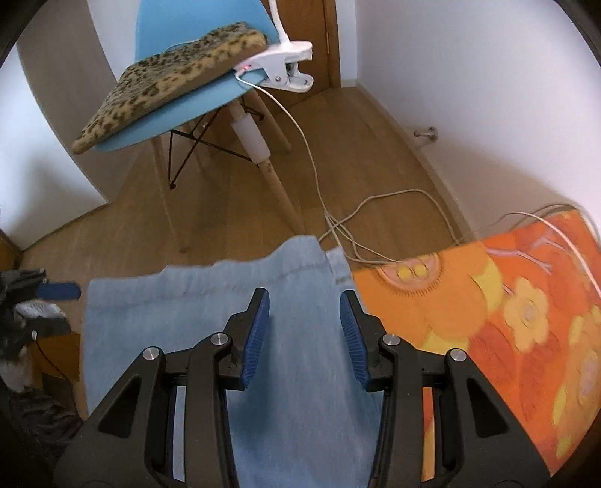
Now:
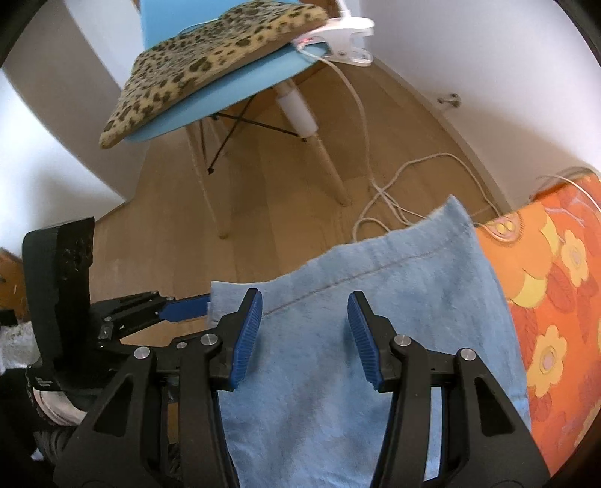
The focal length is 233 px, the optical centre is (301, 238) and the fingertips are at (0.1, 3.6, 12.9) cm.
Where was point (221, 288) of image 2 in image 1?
[97, 284]
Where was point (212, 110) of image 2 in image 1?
[157, 131]
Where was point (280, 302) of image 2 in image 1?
[123, 302]
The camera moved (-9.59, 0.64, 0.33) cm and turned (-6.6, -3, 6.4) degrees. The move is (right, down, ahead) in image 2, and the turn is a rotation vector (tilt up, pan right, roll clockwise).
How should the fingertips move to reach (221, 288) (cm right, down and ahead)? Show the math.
Same point in image 1: (97, 284)
Lens distortion: too large to triangulate
Depth ≈ 15.7 cm
Right of the camera ≈ -5.7 cm
Down from the camera ≈ 3.5 cm
Offset = (right, down, depth) - fingertips = (-5.7, 3.5, 15.7) - (0.1, 3.6, 12.9) = (-5.8, -0.1, 2.8) cm
Would closing now pinch that exact spot? no
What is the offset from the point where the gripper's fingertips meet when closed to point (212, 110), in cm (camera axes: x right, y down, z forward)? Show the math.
Same point in image 1: (157, 131)
Lens distortion: too large to triangulate
Depth ≈ 25.0 cm
Right of the camera ≈ -11.4 cm
Down from the camera ≈ -16.5 cm
Offset = (right, down, depth) - fingertips = (-11.4, -16.5, 25.0) - (0.1, 3.6, 12.9) = (-11.5, -20.1, 12.1) cm
Would closing now pinch that exact spot? no
